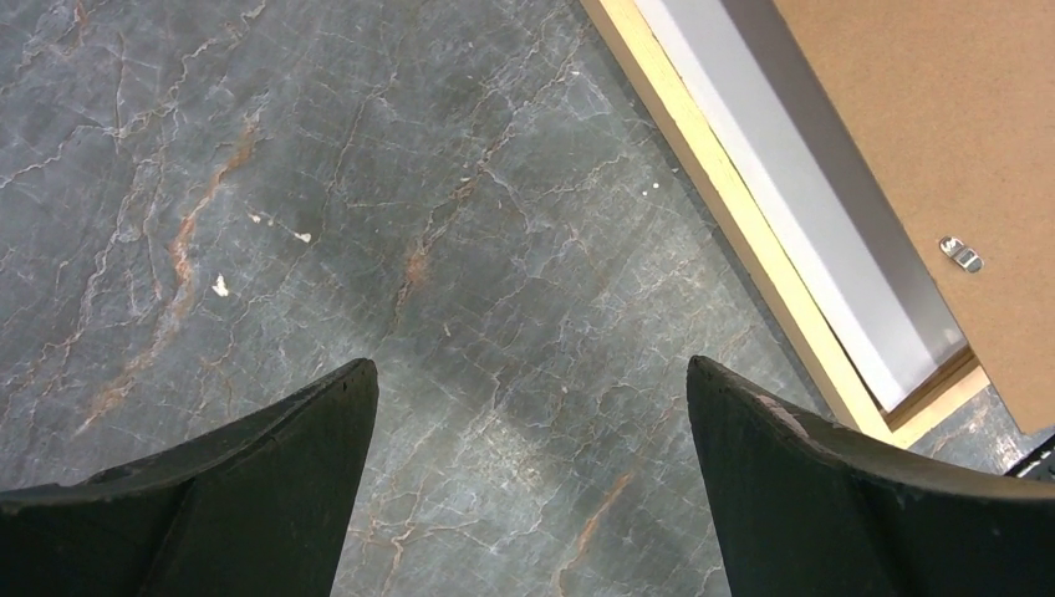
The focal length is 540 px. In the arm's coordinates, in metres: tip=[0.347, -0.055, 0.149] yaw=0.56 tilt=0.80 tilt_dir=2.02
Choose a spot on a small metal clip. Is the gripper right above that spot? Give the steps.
Small metal clip: pixel (961, 254)
Where the gripper would land: (502, 312)
Error right in the image: about 0.212 m
Error up in the image: about 0.030 m
Image right, in the arm's axes = (cos(yaw), sin(yaw)) = (cos(0.56), sin(0.56)) = (0.847, 0.531)
Image up, in the arm's axes = (-sin(yaw), cos(yaw)) = (-0.531, 0.847)
Move = error right * image right + error up * image up = 0.212 * (0.847, 0.531) + 0.030 * (-0.531, 0.847) = (0.164, 0.138) m
Goal = tip + move = (0.347, -0.055) + (0.164, 0.138) = (0.511, 0.083) m
Distance to move = sqrt(0.164^2 + 0.138^2) = 0.214 m
Lined up (within 0.02 m)? 0.214 >= 0.02, so no
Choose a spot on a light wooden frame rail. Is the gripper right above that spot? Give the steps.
Light wooden frame rail: pixel (957, 382)
Where the gripper would land: (502, 312)
Error right in the image: about 0.267 m
Error up in the image: about -0.046 m
Image right, in the arm's axes = (cos(yaw), sin(yaw)) = (cos(0.56), sin(0.56)) = (0.847, 0.531)
Image up, in the arm's axes = (-sin(yaw), cos(yaw)) = (-0.531, 0.847)
Move = error right * image right + error up * image up = 0.267 * (0.847, 0.531) + (-0.046) * (-0.531, 0.847) = (0.251, 0.103) m
Goal = tip + move = (0.347, -0.055) + (0.251, 0.103) = (0.598, 0.048) m
Distance to move = sqrt(0.251^2 + 0.103^2) = 0.271 m
Lined up (within 0.02 m)? 0.271 >= 0.02, so no
